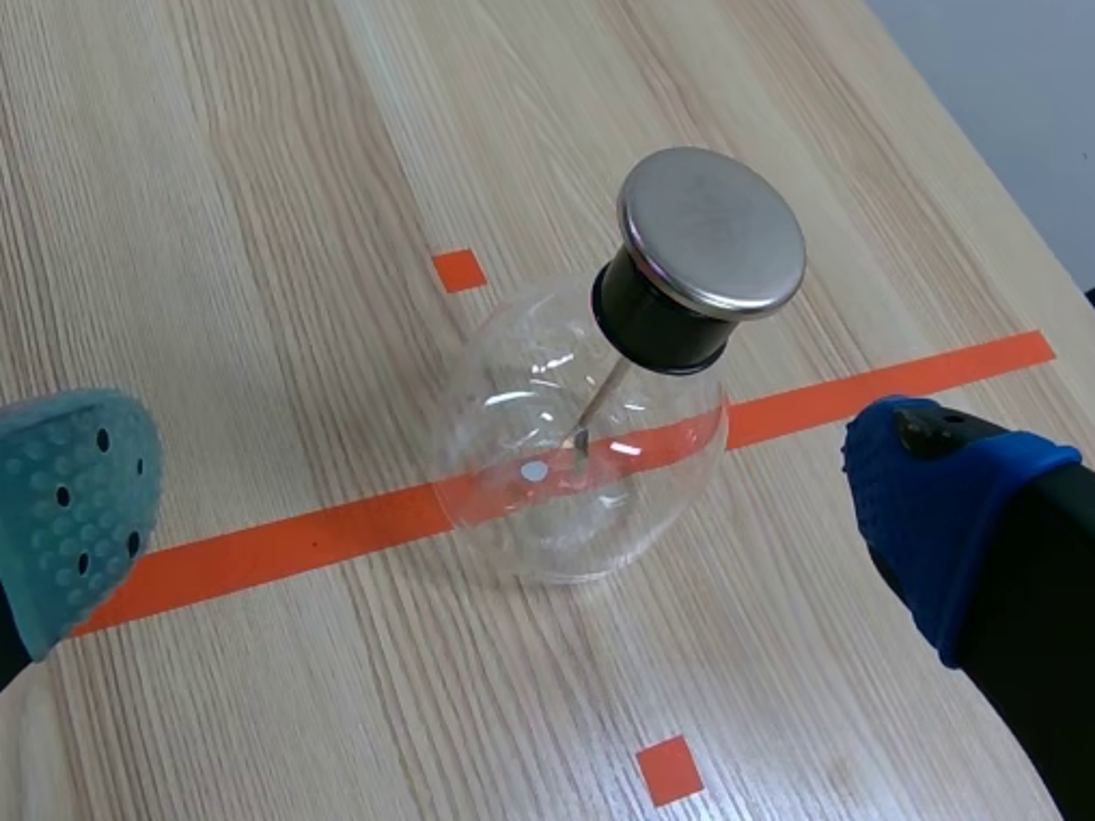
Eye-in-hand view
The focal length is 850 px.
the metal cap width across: 0.05 meters
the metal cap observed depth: 0.21 meters
